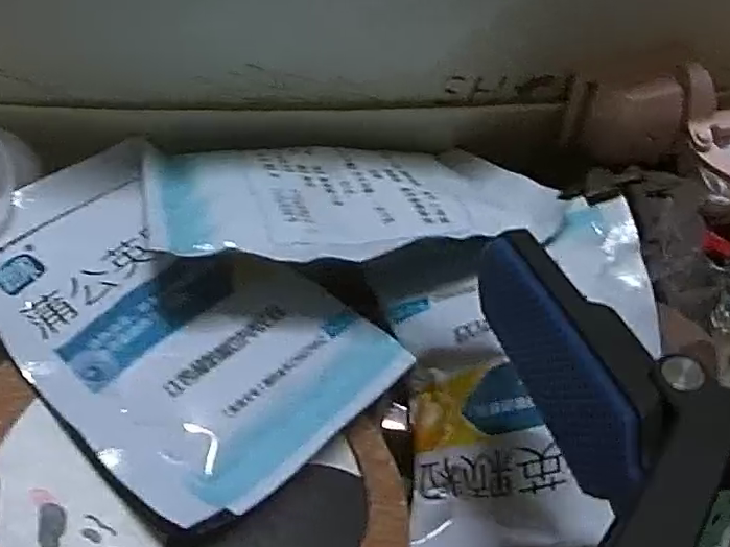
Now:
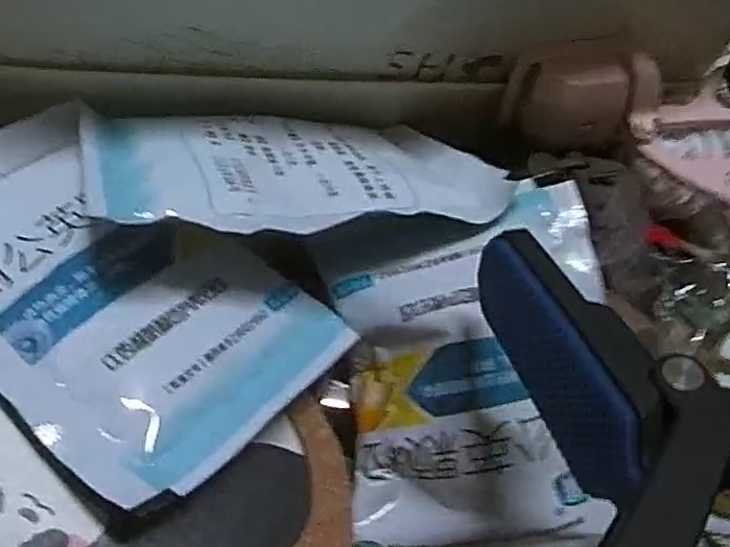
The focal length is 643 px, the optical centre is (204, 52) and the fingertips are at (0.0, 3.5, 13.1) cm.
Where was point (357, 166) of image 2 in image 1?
[413, 192]
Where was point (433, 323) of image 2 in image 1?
[488, 343]
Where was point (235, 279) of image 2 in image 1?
[293, 306]
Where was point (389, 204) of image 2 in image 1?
[443, 228]
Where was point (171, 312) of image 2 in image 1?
[231, 340]
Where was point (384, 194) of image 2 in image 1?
[439, 219]
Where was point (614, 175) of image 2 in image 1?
[670, 188]
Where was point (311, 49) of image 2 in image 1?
[366, 79]
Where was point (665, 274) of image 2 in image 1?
[722, 284]
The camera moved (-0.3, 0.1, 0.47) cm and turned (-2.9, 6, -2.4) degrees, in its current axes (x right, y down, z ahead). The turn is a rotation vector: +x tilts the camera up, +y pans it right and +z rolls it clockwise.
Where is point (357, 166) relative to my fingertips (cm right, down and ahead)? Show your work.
In image 1: (413, 192)
Lens distortion: too large to triangulate
Depth ~ 14.3 cm
Right of the camera = (x - centre x) * depth / focal length = (357 - 204) * 14.3 / 643 = 3.4 cm
Down from the camera = (y - centre y) * depth / focal length = (166 - 52) * 14.3 / 643 = 2.5 cm
From the fingertips = (right, down, depth) - fingertips = (3.4, 2.5, 14.3) - (0.0, 3.5, 13.1) = (3.4, -1.0, 1.2) cm
Is that point where the fingertips would close? maybe
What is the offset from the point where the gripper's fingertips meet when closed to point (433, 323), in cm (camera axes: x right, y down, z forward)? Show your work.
In image 1: (488, 343)
Lens distortion: too large to triangulate
Depth ~ 11.8 cm
Right of the camera ~ 4.7 cm
Down from the camera ~ 5.6 cm
From the fingertips = (right, down, depth) - fingertips = (4.7, 5.6, 11.8) - (0.0, 3.5, 13.1) = (4.7, 2.1, -1.3) cm
Is that point where the fingertips would close? maybe
